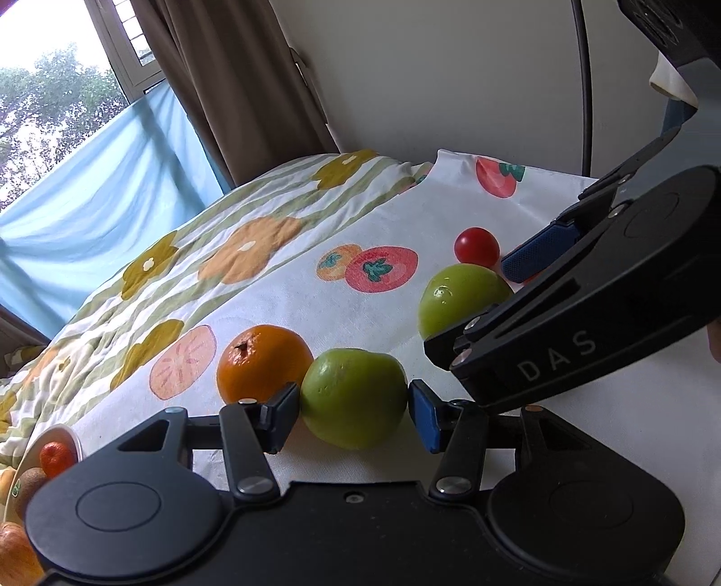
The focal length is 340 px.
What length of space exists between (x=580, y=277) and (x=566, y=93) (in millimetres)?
713

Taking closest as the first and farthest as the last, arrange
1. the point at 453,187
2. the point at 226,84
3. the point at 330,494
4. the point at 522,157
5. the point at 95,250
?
the point at 330,494 < the point at 453,187 < the point at 522,157 < the point at 226,84 < the point at 95,250

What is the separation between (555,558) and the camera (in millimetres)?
36

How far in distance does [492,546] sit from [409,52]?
1010 millimetres

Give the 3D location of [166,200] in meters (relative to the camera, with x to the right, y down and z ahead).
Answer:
(-0.831, -0.494, 1.257)

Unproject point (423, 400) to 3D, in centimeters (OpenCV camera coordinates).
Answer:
(2.5, 3.3, 12.0)

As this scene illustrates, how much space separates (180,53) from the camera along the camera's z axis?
870 millimetres

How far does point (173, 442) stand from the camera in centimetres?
7.6

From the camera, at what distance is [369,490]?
0.202ft

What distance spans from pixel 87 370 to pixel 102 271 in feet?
2.377

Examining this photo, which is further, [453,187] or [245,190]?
[245,190]

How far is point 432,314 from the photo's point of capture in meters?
0.162

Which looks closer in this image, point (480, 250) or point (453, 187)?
point (480, 250)

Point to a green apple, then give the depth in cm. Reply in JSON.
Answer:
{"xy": [354, 398], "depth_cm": 13.0}

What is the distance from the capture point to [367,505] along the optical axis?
0.058 meters

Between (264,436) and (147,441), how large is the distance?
3.9 cm

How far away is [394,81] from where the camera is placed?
0.836 meters

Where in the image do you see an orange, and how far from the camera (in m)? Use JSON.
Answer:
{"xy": [261, 360], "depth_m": 0.173}

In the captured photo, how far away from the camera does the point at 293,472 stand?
0.165 meters
